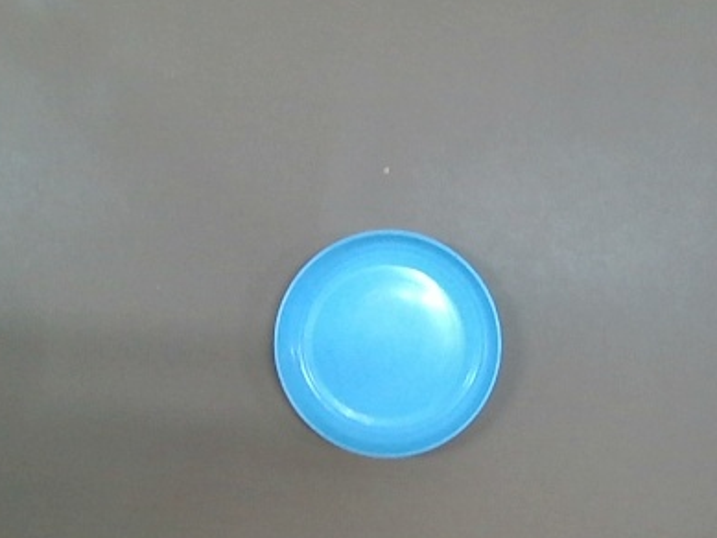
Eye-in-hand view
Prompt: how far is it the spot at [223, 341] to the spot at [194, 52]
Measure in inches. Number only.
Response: 10.3

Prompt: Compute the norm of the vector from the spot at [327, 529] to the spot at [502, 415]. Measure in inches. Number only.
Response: 7.6

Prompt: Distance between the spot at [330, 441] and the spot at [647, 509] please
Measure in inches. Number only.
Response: 11.6

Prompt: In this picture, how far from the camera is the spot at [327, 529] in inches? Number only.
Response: 25.5

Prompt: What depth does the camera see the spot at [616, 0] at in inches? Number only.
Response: 24.7

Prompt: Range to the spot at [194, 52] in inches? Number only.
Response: 26.4

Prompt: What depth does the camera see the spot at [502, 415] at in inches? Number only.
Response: 24.8

